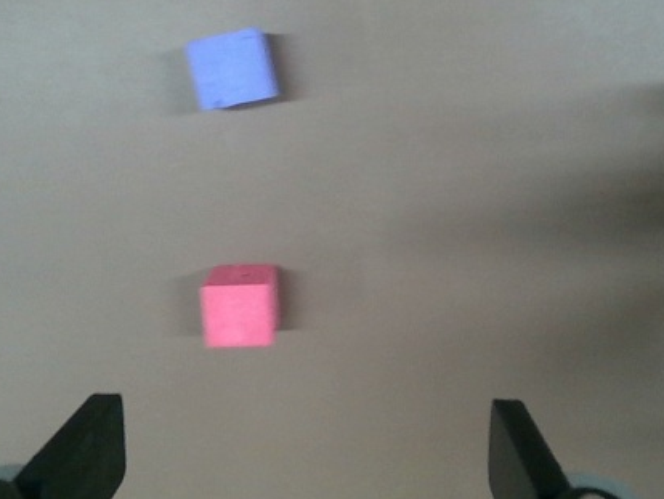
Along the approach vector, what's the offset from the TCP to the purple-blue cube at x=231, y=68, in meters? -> About 0.370 m
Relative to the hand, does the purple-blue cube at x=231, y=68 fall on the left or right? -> Left
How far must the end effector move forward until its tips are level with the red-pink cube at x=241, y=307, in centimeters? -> About 39.3 cm
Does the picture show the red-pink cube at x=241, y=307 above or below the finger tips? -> Above
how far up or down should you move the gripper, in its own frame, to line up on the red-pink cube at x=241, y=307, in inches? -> Down by 2.8 in
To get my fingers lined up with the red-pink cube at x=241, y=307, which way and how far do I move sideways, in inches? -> Left by 3.4 in
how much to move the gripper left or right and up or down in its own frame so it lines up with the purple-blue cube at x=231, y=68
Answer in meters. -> Left by 0.087 m, then up by 0.140 m
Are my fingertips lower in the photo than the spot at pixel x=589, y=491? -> No
